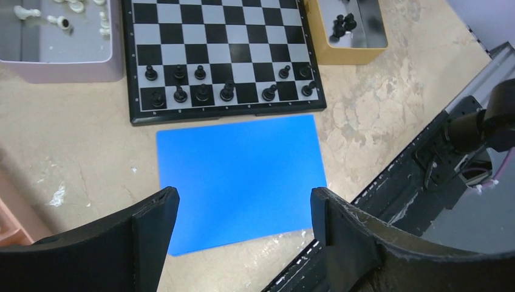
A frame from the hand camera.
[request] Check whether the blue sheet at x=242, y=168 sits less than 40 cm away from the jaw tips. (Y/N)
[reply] Y
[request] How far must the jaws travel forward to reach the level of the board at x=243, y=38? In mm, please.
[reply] 305 mm
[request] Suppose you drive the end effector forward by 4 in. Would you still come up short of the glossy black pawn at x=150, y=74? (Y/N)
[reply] Y
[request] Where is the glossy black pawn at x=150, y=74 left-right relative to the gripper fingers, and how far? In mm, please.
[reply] 136 mm left
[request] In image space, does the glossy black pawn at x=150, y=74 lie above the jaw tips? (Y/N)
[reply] Y
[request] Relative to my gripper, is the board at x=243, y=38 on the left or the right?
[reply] left
